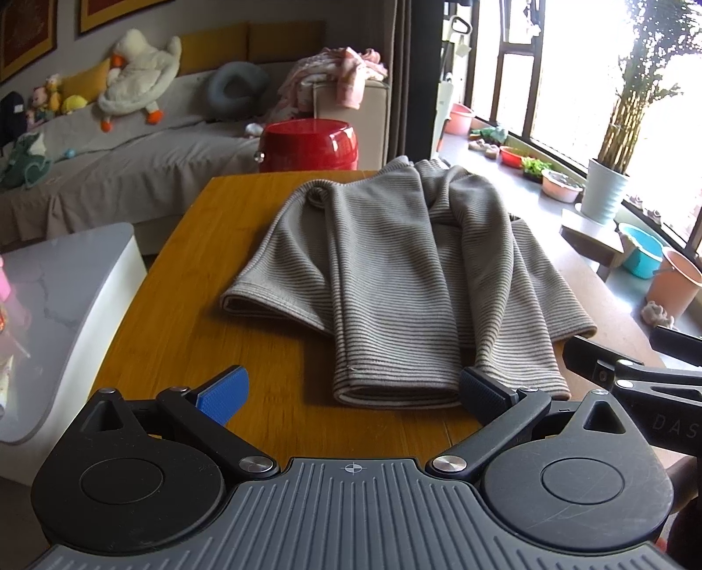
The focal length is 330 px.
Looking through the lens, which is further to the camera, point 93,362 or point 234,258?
point 93,362

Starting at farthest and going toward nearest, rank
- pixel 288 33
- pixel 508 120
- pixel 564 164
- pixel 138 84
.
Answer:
pixel 508 120 > pixel 564 164 > pixel 288 33 > pixel 138 84

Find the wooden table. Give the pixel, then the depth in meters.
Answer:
(210, 307), 0.268 meters

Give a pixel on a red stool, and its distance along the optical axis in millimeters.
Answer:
[307,145], 675 millimeters

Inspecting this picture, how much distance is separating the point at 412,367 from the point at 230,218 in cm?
30.6

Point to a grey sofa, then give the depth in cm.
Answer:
(109, 167), 92.1 cm

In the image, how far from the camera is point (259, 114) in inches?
50.67

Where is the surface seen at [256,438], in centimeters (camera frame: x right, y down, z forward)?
(-5.8, 9.1, 18.0)

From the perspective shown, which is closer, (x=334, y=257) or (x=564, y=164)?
(x=334, y=257)

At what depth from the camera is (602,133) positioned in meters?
1.68

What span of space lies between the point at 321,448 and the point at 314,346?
0.270 feet

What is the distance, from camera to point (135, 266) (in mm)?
618

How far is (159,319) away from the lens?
252mm

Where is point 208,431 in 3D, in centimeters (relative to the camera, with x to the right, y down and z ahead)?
(-3.5, 3.5, 7.0)

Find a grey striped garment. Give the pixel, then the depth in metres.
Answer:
(408, 281), 0.286 metres

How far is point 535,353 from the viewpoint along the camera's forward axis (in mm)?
220

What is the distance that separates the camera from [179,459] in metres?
0.06

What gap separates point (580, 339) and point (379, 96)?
3.226 feet

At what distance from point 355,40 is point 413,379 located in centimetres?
178.7

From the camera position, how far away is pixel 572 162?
203.8 cm

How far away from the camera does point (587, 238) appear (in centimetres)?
111.4

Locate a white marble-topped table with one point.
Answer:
[57,307]
